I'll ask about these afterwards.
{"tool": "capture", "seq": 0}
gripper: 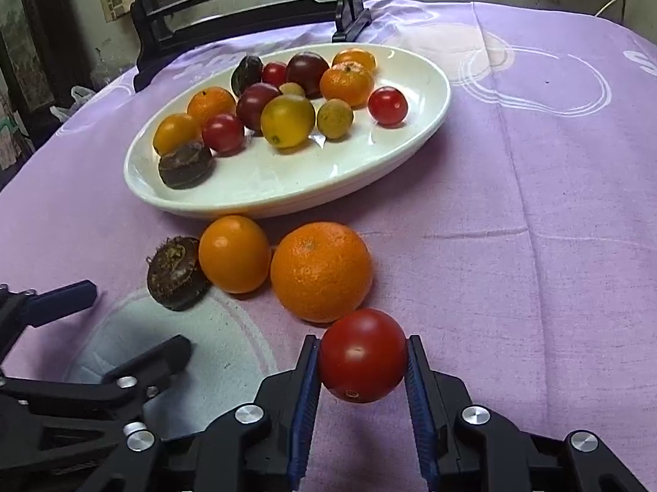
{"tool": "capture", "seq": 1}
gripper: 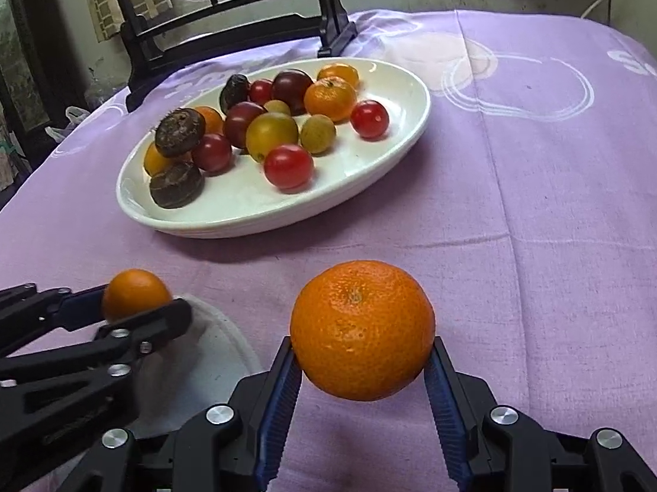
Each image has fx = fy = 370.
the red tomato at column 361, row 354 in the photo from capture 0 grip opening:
28mm
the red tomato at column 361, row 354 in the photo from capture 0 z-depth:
107mm
